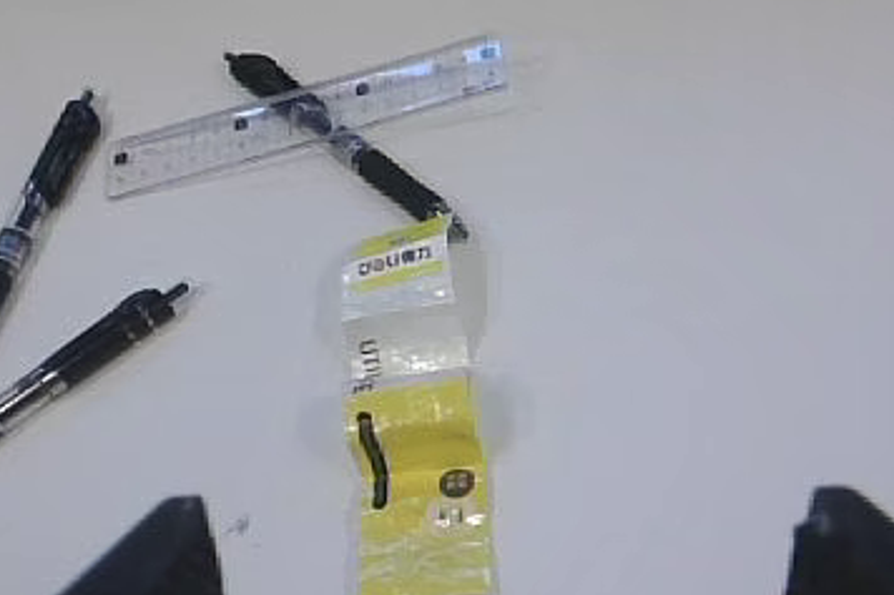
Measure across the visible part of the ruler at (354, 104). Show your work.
Actual size ~ 16.1 cm
Edges: (107, 176), (505, 62)
Size in pixels = sqrt((505 - 107)**2 + (176 - 62)**2) = 414 px
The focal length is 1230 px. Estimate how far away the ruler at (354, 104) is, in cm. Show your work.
Depth = focal length * actual size / size in pixels = 1230 * 16.1 / 414 = 47.8 cm
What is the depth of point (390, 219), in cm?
44.7
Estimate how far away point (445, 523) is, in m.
0.37
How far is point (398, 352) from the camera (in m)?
0.41
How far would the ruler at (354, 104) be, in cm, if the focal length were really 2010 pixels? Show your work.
Depth = focal length * actual size / size in pixels = 2010 * 16.1 / 414 = 78.2 cm
